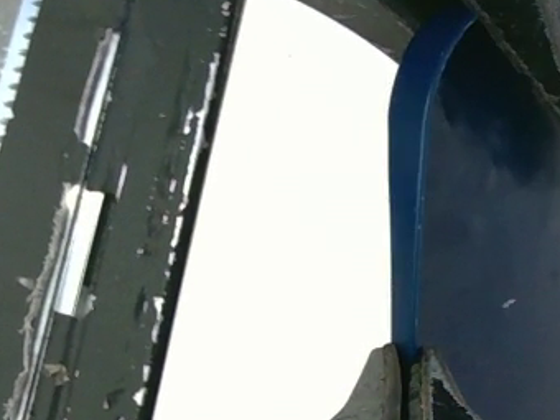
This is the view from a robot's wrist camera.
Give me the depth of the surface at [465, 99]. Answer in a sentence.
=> It's 13.8 centimetres away.
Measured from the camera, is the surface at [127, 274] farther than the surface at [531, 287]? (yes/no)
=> yes
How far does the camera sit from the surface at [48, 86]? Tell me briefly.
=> 44.7 centimetres from the camera.
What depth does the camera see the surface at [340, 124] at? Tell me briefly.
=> Maybe 40.2 centimetres.
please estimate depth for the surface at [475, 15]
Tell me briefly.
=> Maybe 13.2 centimetres.
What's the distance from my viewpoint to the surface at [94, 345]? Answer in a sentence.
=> The depth is 39.2 centimetres.
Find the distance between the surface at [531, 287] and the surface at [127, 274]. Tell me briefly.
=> About 28.5 centimetres, straight-line.
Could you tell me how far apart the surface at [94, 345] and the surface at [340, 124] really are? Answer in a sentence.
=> It's about 17.6 centimetres.
